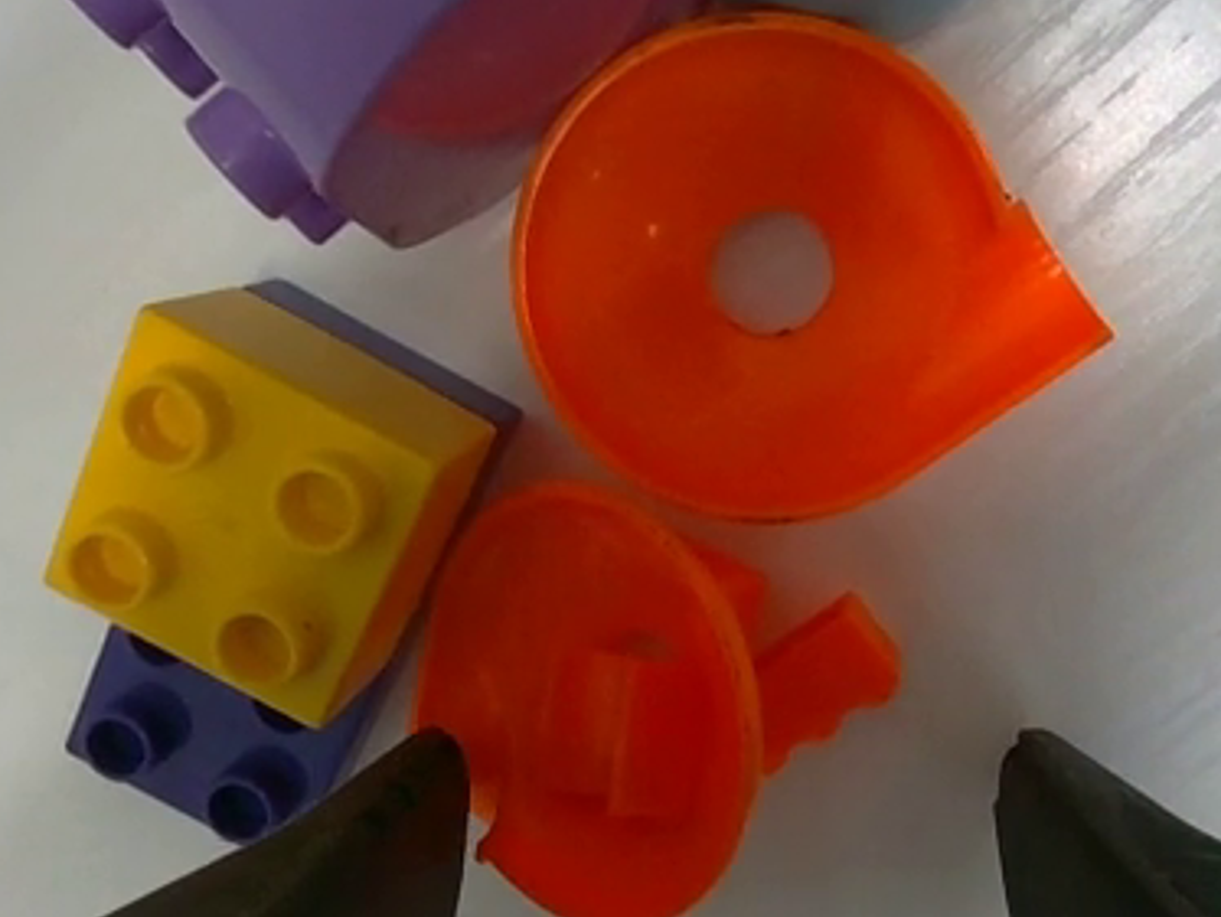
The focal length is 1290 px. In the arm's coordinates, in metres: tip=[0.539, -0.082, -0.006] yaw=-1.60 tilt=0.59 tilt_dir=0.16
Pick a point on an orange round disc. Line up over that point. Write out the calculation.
Orange round disc: at (589, 667)
Going straight down, the gripper lands at: (730, 761)
Error right in the picture: about -0.013 m
Error up in the picture: about 0.016 m
Picture right, in the arm's axes = (cos(yaw), sin(yaw)) = (cos(-1.60), sin(-1.60)) = (-0.029, -1.000)
Picture up, in the arm's axes = (-sin(yaw), cos(yaw)) = (1.000, -0.029)
Move = error right * picture right + error up * picture up = -0.013 * (-0.029, -1.000) + 0.016 * (1.000, -0.029) = (0.016, 0.013) m
New position = tip + move = (0.539, -0.082) + (0.016, 0.013) = (0.555, -0.069) m
Distance to move = sqrt(0.016^2 + 0.013^2) = 0.021 m
Already lined up (within 0.02 m)? 0.021 >= 0.02, so no
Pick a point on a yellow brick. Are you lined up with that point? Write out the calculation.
Yellow brick: at (269, 494)
Going straight down, the gripper lands at: (730, 761)
Error right in the picture: about -0.038 m
Error up in the picture: about 0.037 m
Picture right, in the arm's axes = (cos(yaw), sin(yaw)) = (cos(-1.60), sin(-1.60)) = (-0.029, -1.000)
Picture up, in the arm's axes = (-sin(yaw), cos(yaw)) = (1.000, -0.029)
Move = error right * picture right + error up * picture up = -0.038 * (-0.029, -1.000) + 0.037 * (1.000, -0.029) = (0.038, 0.037) m
New position = tip + move = (0.539, -0.082) + (0.038, 0.037) = (0.577, -0.045) m
Distance to move = sqrt(0.038^2 + 0.037^2) = 0.053 m
Lined up (within 0.02 m)? 0.053 >= 0.02, so no
